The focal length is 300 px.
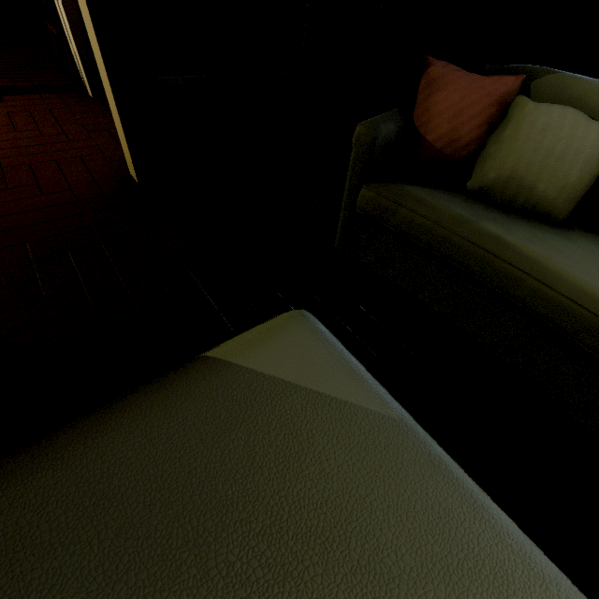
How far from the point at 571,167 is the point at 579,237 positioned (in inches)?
10.2

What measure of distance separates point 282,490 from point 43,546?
0.38 meters

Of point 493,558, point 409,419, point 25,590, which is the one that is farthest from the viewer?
point 409,419

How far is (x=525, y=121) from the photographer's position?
3.67 feet

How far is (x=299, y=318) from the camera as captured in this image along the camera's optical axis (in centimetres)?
84

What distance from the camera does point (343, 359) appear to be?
77 cm

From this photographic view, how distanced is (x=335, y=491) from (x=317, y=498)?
0.04m

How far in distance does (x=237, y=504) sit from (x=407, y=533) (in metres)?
0.31

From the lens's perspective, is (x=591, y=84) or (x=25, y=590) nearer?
(x=25, y=590)

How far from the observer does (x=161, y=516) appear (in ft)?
1.67

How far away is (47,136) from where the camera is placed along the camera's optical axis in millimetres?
2207

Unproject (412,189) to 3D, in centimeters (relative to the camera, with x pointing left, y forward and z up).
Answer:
(-47, 124, 46)

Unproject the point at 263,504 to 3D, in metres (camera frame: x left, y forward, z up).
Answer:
(0.06, 0.54, -0.37)

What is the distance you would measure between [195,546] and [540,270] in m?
1.18

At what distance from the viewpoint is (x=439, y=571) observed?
50 cm

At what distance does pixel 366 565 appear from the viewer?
496mm

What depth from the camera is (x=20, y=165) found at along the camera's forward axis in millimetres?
1899

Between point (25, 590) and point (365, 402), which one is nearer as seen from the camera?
point (25, 590)

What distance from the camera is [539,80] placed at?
46.7 inches

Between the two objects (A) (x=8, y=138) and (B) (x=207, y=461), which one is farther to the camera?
(A) (x=8, y=138)

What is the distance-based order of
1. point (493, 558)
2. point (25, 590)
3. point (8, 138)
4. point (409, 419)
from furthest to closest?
point (8, 138) → point (409, 419) → point (493, 558) → point (25, 590)

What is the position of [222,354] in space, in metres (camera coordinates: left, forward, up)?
(0.19, 0.73, -0.13)

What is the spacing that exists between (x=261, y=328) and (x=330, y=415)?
0.29 metres
